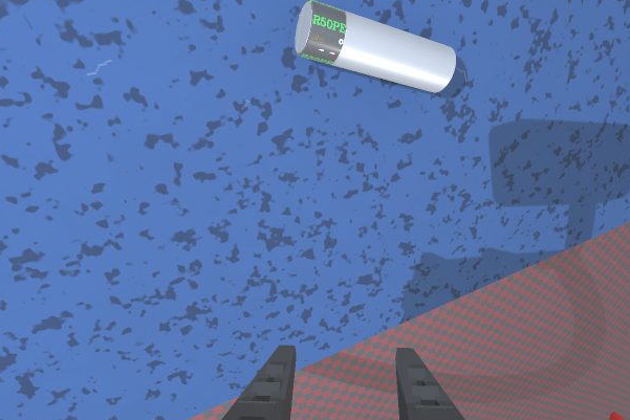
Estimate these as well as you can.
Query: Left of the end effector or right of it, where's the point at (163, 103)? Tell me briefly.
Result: Left!
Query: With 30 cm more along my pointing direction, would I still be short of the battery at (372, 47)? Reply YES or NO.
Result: NO
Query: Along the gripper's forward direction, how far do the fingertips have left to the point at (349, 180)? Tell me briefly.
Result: The point at (349, 180): 11.2 cm.
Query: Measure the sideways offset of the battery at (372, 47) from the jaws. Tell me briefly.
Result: 0.9 cm right, approximately.
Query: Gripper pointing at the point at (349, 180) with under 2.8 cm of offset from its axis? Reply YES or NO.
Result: YES
